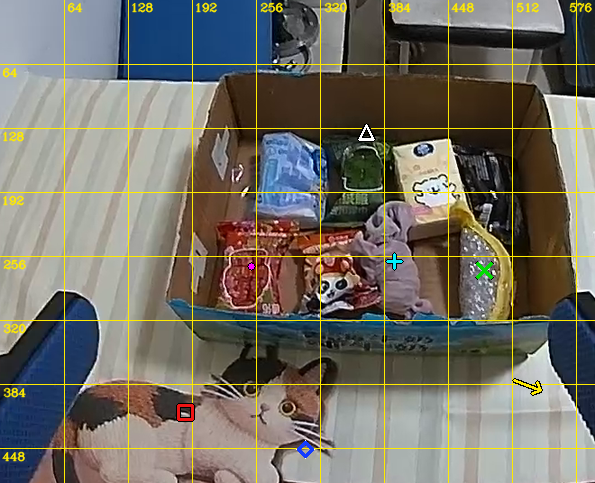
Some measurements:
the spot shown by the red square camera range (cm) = 51
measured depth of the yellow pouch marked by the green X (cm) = 49
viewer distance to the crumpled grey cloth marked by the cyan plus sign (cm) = 50
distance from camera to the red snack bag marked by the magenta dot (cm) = 53
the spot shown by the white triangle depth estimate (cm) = 60
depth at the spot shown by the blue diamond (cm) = 49
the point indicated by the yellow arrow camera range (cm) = 49
